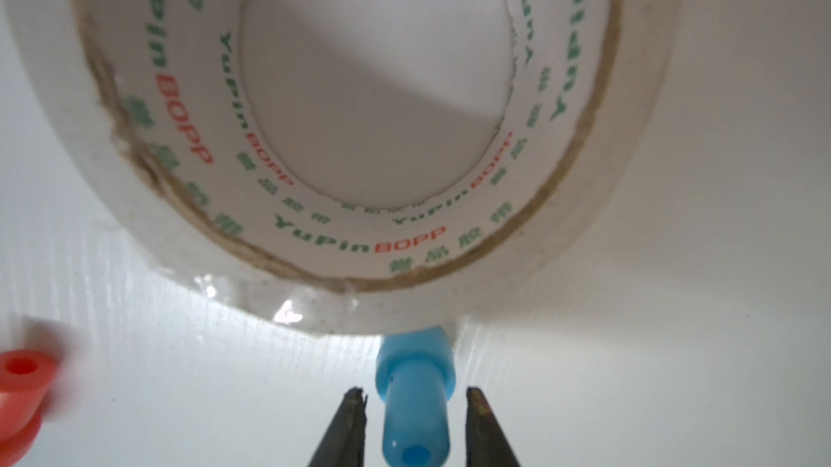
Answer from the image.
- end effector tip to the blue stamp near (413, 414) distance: 0.016 m
